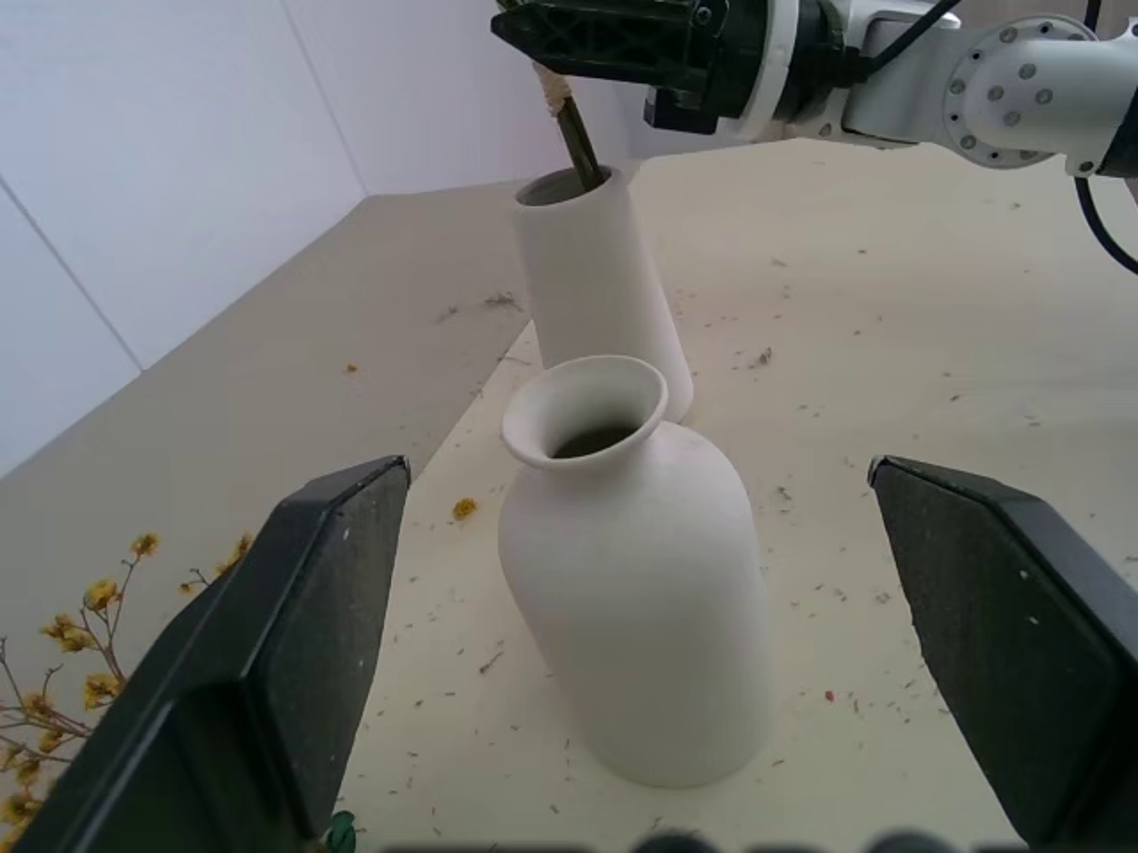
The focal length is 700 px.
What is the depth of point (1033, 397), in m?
0.332
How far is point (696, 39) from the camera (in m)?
0.267
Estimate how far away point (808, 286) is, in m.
0.464
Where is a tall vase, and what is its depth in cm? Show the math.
Pixel: (596, 267)
Endpoints: (535, 321), (659, 283)
Apparent size = √((659 − 535)² + (321 − 283)²) = 130 px
Real size ≈ 6.7 cm
Depth = focal length × real size ÷ apparent size = 700 × 6.7 ÷ 130 = 36.1 cm
